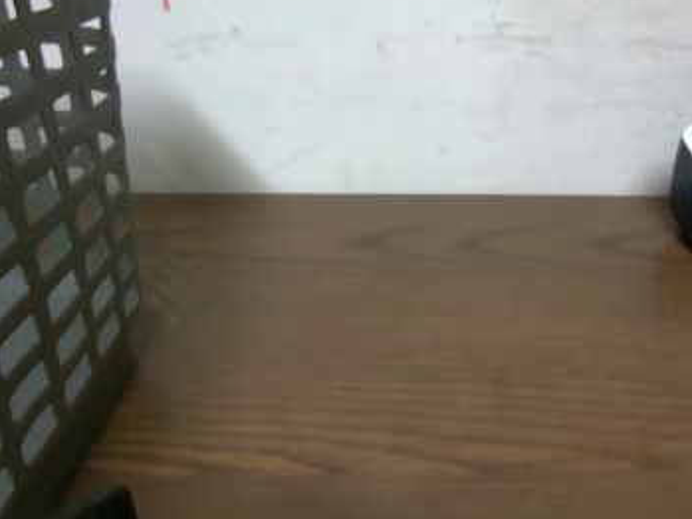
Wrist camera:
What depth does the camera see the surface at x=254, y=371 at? The surface at x=254, y=371 sits about 390 mm away.
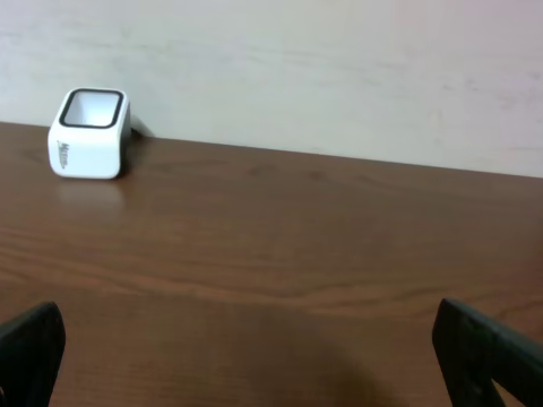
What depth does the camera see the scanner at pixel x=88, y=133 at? The scanner at pixel x=88, y=133 sits about 431 mm away.
